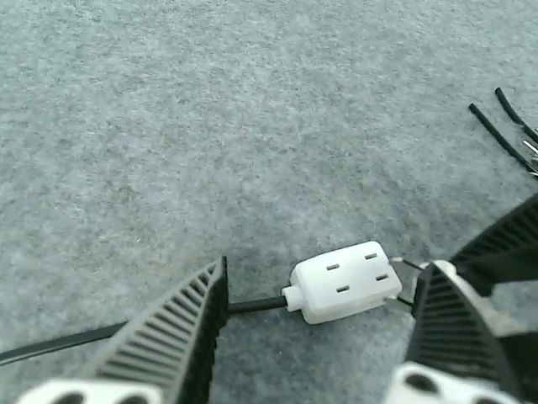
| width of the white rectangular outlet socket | 3 centimeters. |
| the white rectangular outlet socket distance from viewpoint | 16 centimeters. |
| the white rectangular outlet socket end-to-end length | 5 centimeters. |
